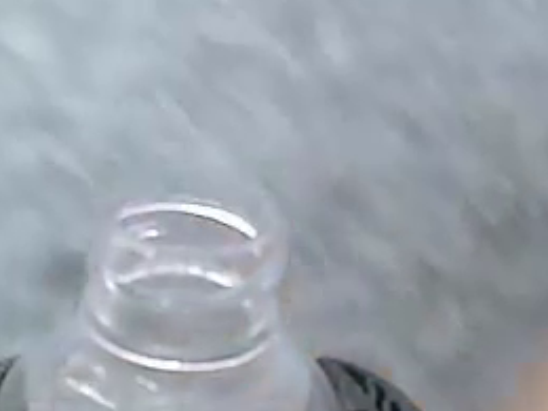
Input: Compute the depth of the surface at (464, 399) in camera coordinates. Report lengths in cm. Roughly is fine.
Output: 28 centimeters.
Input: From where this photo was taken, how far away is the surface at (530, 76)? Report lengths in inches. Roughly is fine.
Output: 13 inches.
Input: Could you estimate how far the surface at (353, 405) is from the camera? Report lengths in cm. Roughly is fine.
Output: 13 centimeters.
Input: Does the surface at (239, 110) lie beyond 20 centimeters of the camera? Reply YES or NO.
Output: YES.
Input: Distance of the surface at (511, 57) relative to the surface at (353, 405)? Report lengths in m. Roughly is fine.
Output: 0.24 meters.
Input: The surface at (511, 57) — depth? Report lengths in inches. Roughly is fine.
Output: 13 inches.
